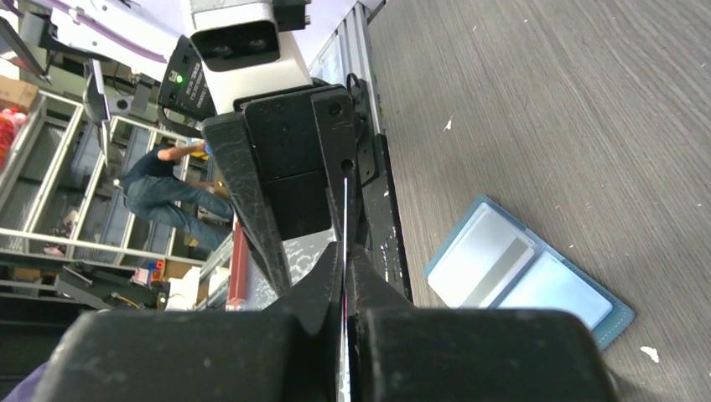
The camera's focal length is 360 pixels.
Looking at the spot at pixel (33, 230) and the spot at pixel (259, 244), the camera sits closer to the spot at pixel (259, 244).
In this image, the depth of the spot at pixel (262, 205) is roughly 20 cm.
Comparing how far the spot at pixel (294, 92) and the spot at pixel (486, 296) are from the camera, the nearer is the spot at pixel (294, 92).
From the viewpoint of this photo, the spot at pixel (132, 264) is 370 cm away.
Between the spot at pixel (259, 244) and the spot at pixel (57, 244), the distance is 428 cm.
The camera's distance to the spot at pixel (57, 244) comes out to 344 cm.
